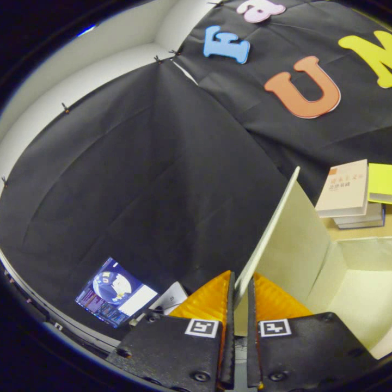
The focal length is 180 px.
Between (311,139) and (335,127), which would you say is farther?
(311,139)

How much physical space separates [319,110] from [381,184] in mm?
500

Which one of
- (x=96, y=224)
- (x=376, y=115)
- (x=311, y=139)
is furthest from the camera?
(x=96, y=224)

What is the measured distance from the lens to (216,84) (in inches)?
36.64

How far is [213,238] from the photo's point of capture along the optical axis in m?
0.929

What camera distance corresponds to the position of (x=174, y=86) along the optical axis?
0.927 metres

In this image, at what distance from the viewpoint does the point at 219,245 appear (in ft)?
3.051

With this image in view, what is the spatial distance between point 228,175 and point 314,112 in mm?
591

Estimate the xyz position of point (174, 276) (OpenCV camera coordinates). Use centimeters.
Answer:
(-15.2, 50.7, 89.0)

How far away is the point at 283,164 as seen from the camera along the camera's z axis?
3.140ft

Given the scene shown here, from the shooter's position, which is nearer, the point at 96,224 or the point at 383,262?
the point at 383,262

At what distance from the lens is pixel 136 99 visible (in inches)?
35.09

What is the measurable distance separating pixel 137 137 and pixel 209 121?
0.422 metres

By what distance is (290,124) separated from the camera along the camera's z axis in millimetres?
742

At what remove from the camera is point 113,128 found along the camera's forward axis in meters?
0.867

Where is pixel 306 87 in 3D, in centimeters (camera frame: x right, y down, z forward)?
(45.0, -58.8, 53.3)

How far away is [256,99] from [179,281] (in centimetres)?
125.8
